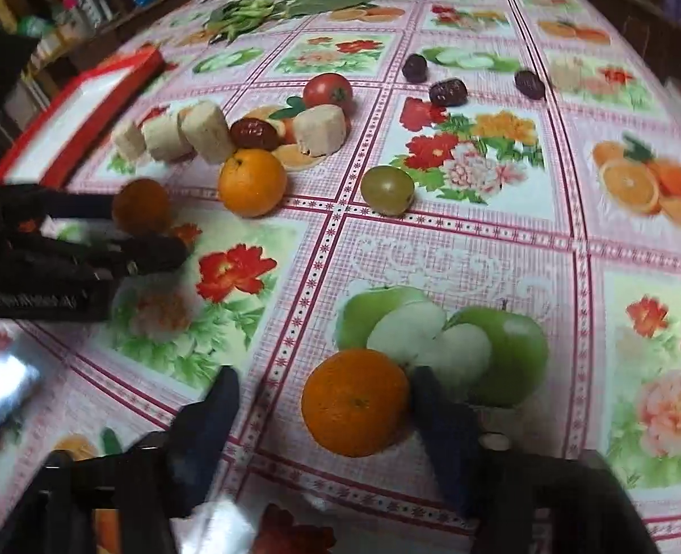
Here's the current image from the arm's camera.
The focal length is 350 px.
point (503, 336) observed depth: 12.6 centimeters
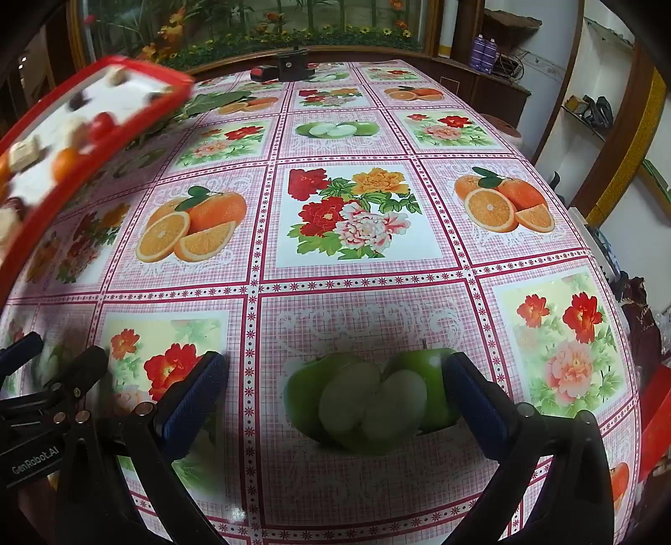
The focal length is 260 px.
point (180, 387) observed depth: 7.4 centimeters
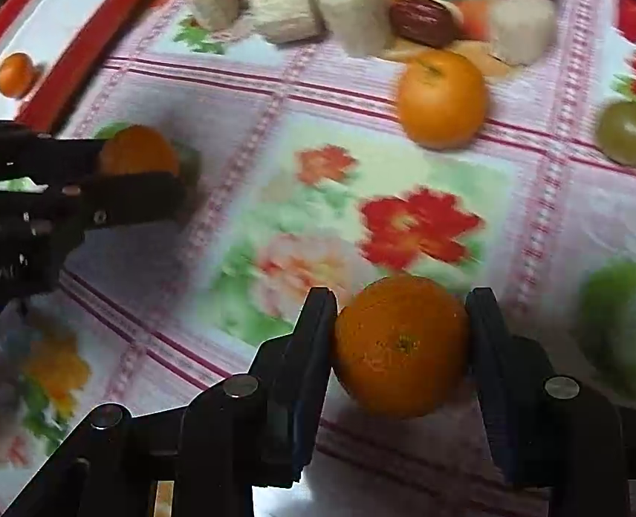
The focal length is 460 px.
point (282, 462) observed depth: 7.1 centimeters
